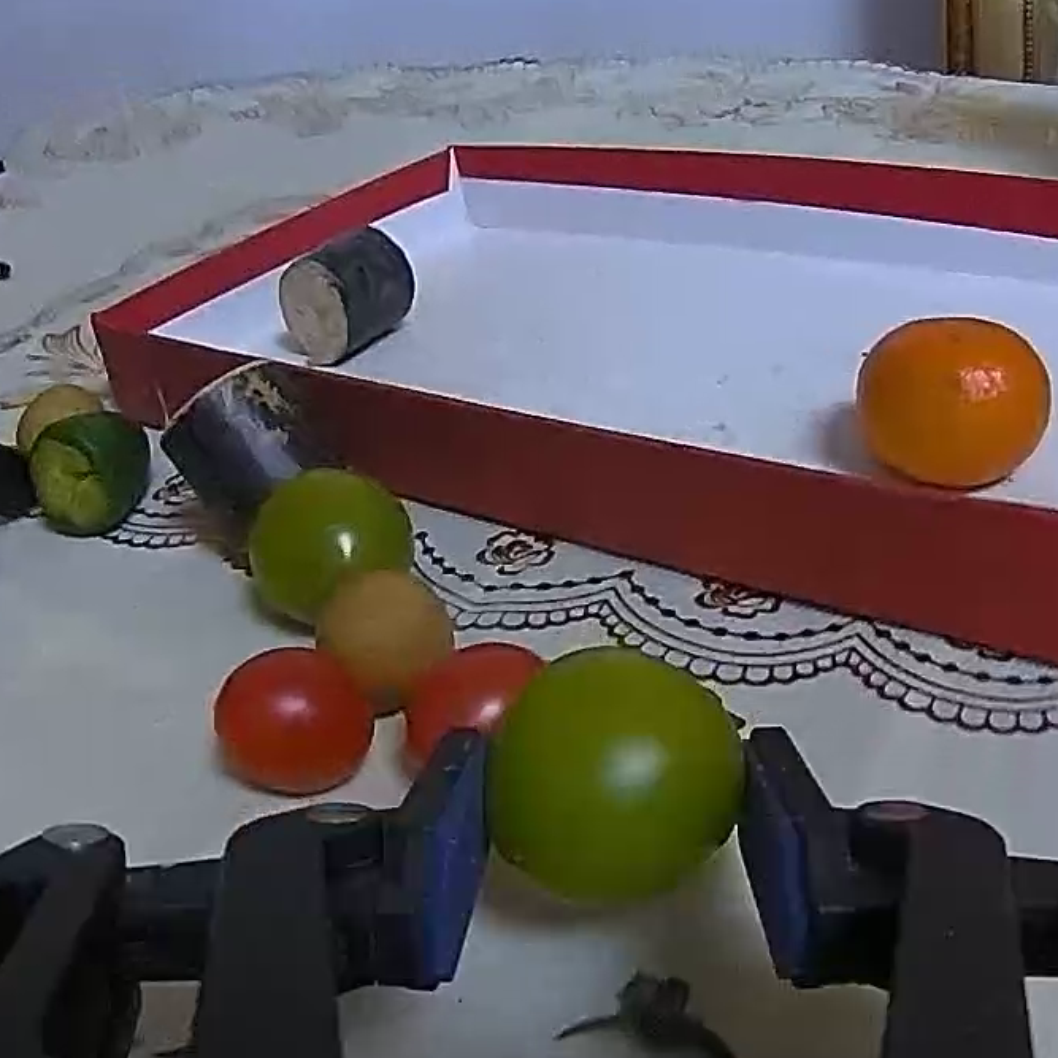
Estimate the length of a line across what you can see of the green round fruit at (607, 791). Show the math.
Actual span ≈ 3.0 cm
Endpoints: (556, 894), (670, 667)
Span in the image = √((670 − 556)² + (894 − 667)²) = 254 px
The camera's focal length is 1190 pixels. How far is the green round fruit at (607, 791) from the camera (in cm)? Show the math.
Distance from the camera = focal length × actual span ÷ span in the image = 1190 × 3.0 ÷ 254 = 14.1 cm
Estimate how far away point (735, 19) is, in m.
1.033
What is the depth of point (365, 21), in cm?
112.2
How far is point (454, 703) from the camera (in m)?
0.188
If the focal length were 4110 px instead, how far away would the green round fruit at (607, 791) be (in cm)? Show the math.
Distance from the camera = focal length × actual span ÷ span in the image = 4110 × 3.0 ÷ 254 = 48.5 cm
